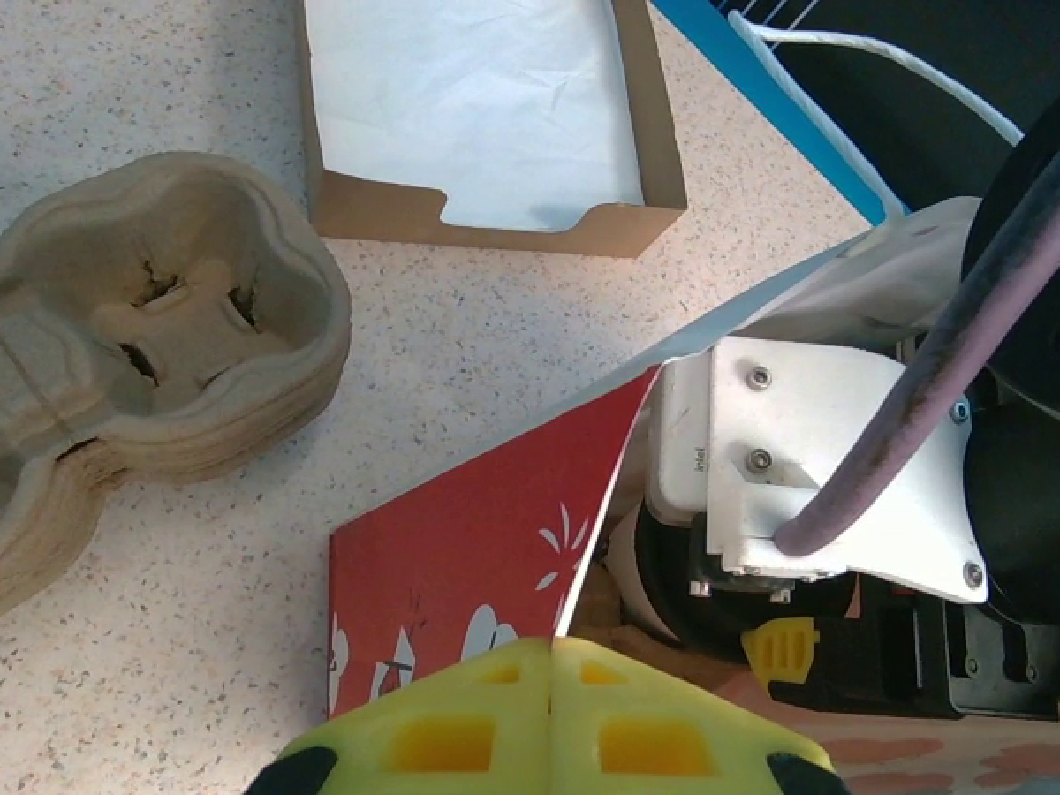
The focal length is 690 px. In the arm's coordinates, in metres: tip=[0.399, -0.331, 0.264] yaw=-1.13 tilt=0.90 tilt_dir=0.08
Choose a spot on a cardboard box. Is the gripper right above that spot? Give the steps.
Cardboard box: at (350, 207)
Where the gripper would land: (331, 671)
Gap right in the image ≈ -0.019 m (as if seen from straight overhead; perspective puts the point's pixel right of the landing spot)
Gap up in the image ≈ 0.219 m
Image right, in the arm's axes = (cos(yaw), sin(yaw)) = (cos(-1.13), sin(-1.13)) = (0.427, -0.904)
Image up, in the arm's axes = (-sin(yaw), cos(yaw)) = (0.904, 0.427)
Move = gap right × image right + gap up × image up = -0.019 × (0.427, -0.904) + 0.219 × (0.904, 0.427) = (0.190, 0.111) m
Target = tip + move = (0.399, -0.331) + (0.190, 0.111) = (0.589, -0.220) m
Length of the move = √(0.190² + 0.111²) = 0.220 m
Lined up (within 0.02 m)? 0.220 ≥ 0.02, so no
